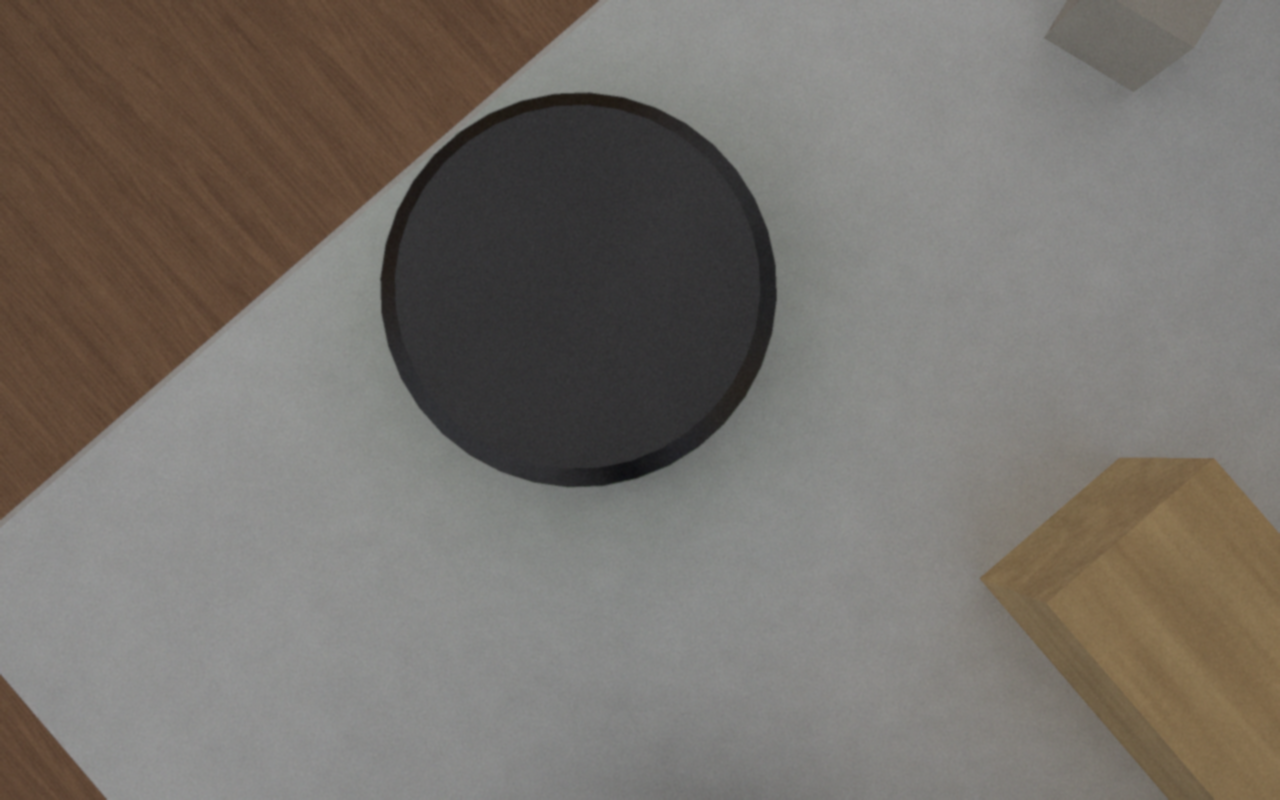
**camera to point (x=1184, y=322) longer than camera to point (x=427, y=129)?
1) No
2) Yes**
1)

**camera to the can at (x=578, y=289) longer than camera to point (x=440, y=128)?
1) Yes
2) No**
2)

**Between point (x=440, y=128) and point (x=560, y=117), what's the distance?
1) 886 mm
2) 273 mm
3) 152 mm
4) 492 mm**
1)

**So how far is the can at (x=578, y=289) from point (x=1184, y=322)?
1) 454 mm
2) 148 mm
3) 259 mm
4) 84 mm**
2)

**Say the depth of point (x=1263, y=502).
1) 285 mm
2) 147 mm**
1)

